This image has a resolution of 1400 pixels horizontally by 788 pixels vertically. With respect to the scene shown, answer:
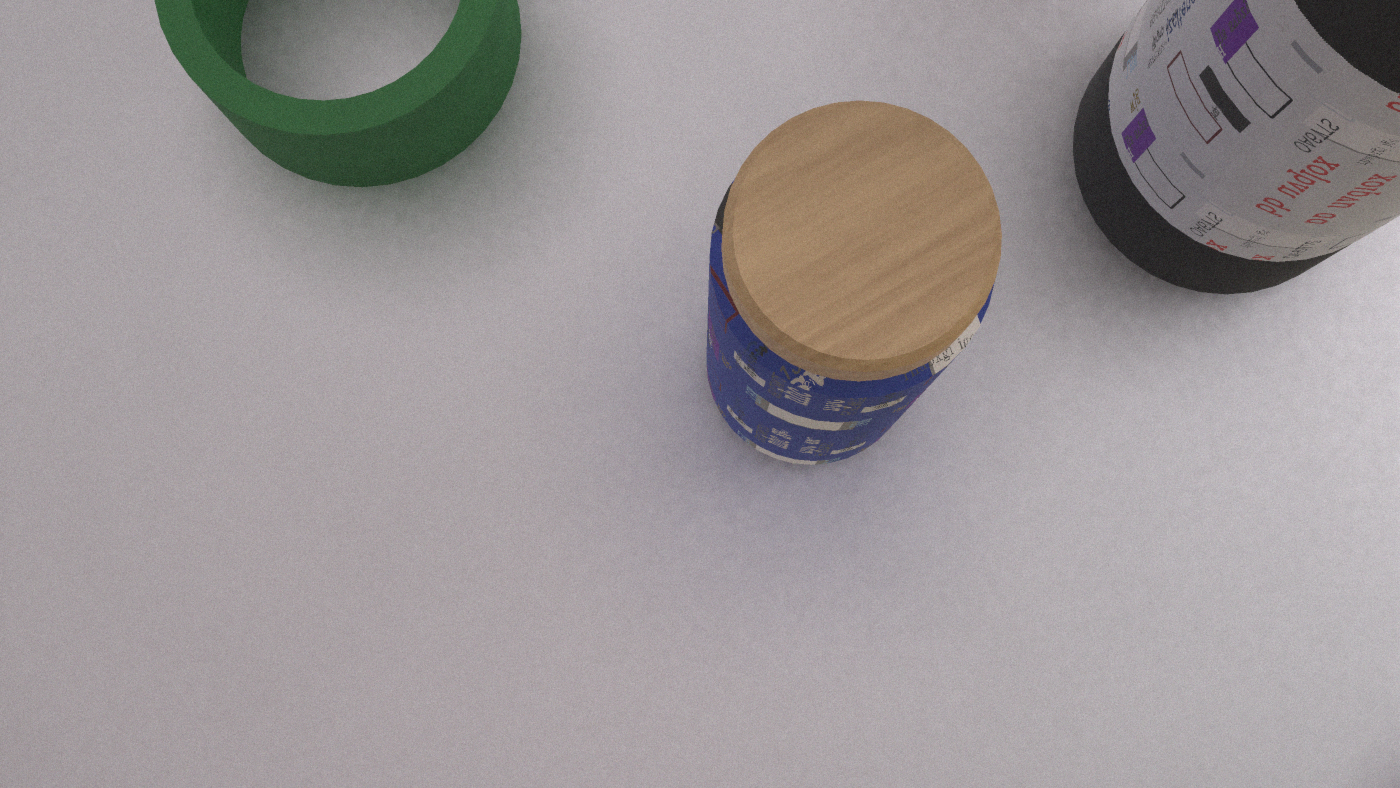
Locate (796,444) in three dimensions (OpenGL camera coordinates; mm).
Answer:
(25, -13, -393)

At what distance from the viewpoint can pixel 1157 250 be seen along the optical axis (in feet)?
1.41

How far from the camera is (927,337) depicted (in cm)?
29.2

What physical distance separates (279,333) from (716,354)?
15.1 centimetres

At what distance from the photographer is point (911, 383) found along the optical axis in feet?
1.02

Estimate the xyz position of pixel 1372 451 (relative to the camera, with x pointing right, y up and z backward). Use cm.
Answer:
(19.6, -1.7, -43.9)

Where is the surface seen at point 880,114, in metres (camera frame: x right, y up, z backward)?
(0.036, 0.056, -0.299)

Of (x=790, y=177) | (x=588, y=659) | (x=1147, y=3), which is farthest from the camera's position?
(x=588, y=659)

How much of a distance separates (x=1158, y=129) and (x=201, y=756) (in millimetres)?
311

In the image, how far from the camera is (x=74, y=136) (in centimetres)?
45.4

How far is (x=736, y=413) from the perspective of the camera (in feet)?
1.31

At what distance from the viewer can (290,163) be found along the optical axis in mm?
440

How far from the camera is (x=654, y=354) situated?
1.455ft

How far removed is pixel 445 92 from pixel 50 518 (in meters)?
0.17

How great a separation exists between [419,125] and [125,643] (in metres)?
0.17

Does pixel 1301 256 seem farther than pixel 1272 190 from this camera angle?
Yes

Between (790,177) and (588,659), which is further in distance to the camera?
(588,659)

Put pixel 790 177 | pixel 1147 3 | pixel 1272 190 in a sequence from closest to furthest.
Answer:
1. pixel 790 177
2. pixel 1272 190
3. pixel 1147 3

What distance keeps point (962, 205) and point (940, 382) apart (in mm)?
151

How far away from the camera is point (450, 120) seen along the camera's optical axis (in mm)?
427

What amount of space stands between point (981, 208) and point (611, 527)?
7.00 inches

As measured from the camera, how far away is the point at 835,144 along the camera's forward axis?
0.978 ft

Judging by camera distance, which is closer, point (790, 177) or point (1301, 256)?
point (790, 177)
